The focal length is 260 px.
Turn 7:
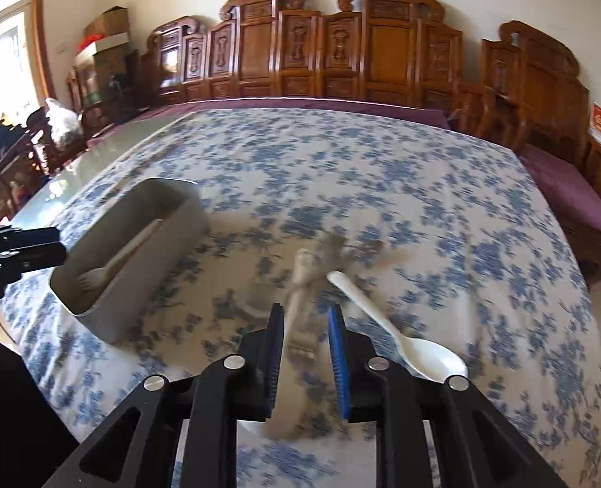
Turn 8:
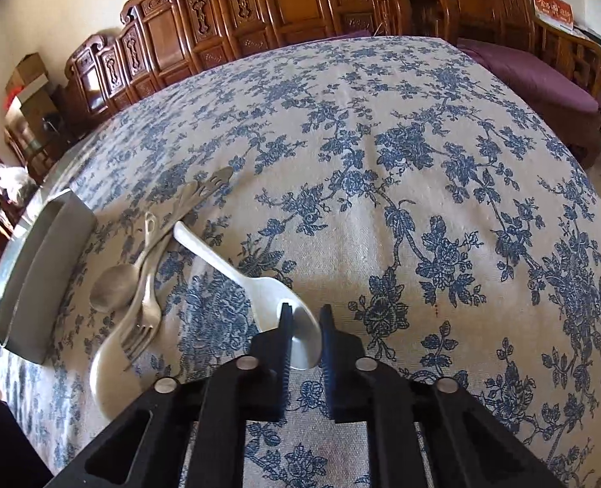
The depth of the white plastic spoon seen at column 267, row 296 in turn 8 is 14 centimeters.
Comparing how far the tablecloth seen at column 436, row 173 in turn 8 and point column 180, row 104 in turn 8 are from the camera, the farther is point column 180, row 104 in turn 8.
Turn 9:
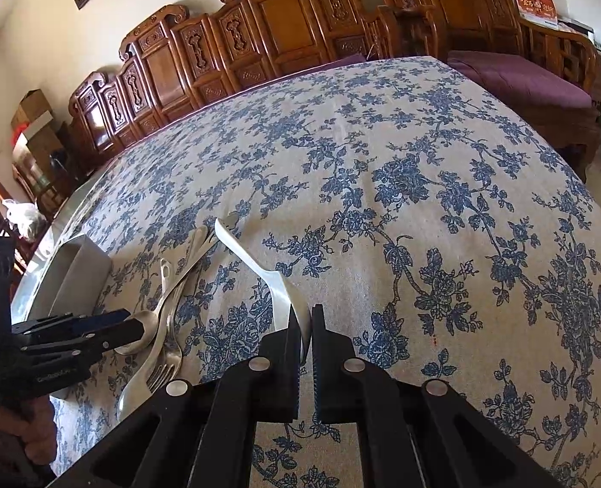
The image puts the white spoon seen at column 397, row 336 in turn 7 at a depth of 20 centimeters.
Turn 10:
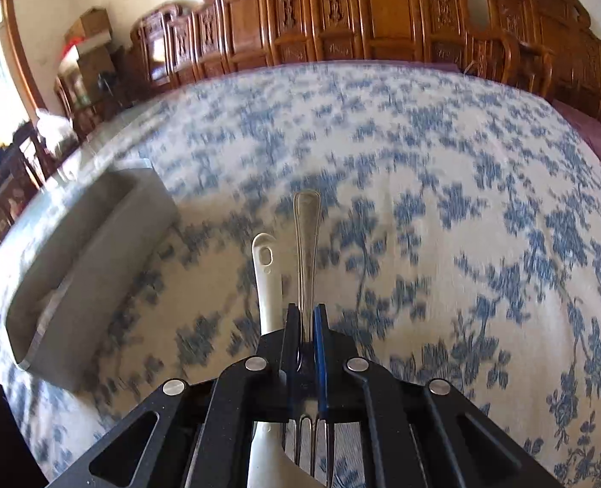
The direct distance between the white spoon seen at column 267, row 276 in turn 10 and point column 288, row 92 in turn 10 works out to 38 centimeters.
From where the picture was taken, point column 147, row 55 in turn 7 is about 133 centimeters away.
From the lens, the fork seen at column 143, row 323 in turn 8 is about 15 centimeters away.
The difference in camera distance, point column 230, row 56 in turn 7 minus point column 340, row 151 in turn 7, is 75 centimeters.
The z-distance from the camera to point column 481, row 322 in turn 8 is 11 centimeters.
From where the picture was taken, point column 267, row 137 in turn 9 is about 34 centimeters away.
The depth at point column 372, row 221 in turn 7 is 31 centimeters.
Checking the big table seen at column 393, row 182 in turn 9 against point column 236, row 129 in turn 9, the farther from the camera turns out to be point column 236, row 129 in turn 9.
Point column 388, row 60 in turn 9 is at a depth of 46 centimeters.
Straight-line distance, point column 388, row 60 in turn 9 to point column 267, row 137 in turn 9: 38 centimeters.
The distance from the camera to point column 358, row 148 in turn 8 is 20 centimeters.
